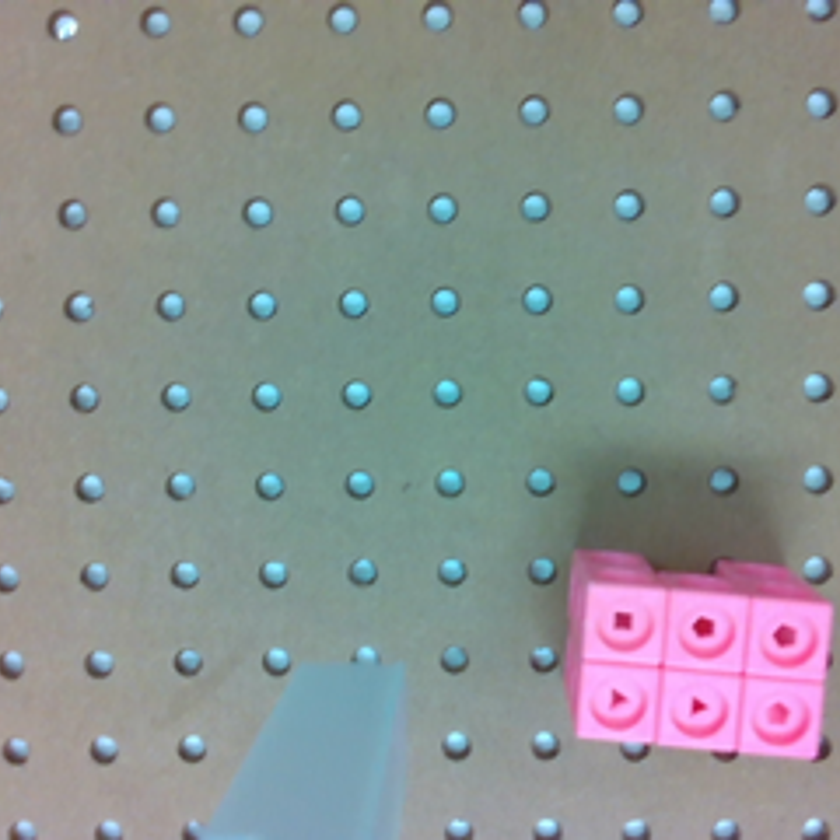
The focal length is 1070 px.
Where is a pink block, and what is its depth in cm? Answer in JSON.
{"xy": [698, 701], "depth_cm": 25.5}
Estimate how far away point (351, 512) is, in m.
0.292
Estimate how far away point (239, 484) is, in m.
0.292
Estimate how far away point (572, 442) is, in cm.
28.9
